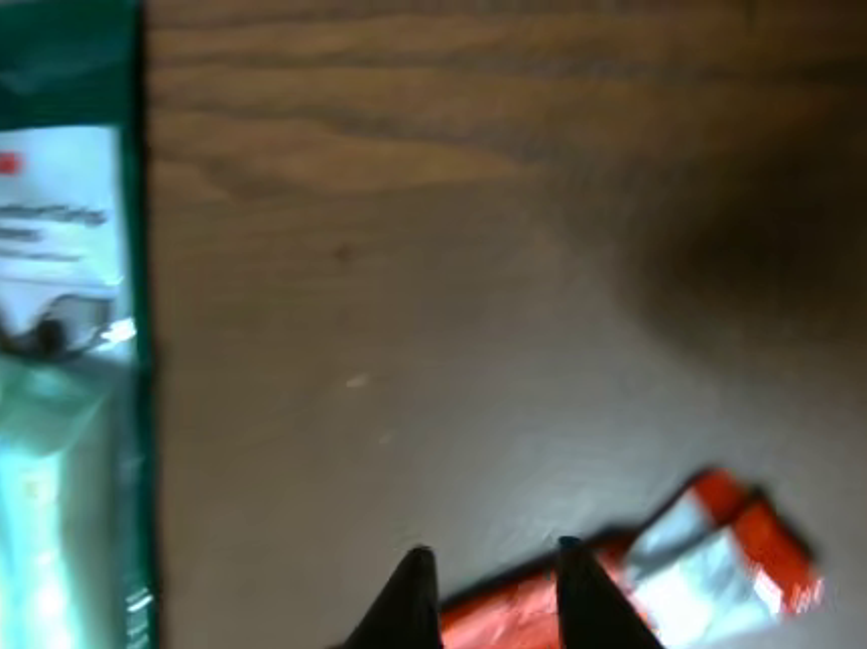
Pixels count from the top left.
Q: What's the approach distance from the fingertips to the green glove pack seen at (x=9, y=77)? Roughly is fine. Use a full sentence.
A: In the gripper's forward direction, the gap from the tips to the green glove pack seen at (x=9, y=77) measures 15 cm.
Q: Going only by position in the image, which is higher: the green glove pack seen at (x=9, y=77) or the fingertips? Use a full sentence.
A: The green glove pack seen at (x=9, y=77) is higher in the image.
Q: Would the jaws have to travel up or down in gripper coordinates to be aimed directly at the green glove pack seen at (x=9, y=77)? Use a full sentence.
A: For pointing at the green glove pack seen at (x=9, y=77), the required vertical shift in the gripper's own frame is up.
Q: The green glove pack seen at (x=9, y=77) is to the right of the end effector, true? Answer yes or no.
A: no
